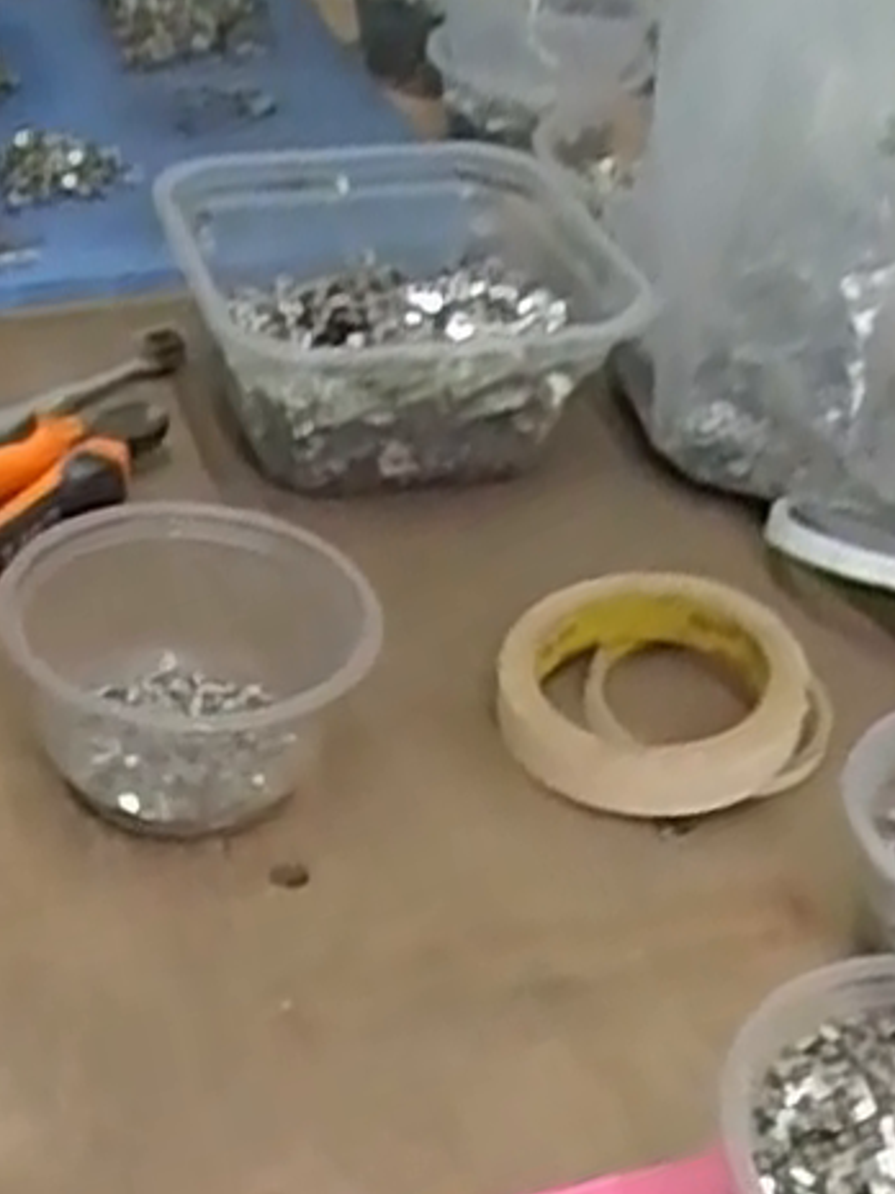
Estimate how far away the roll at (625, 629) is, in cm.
58.6
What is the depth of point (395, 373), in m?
0.70
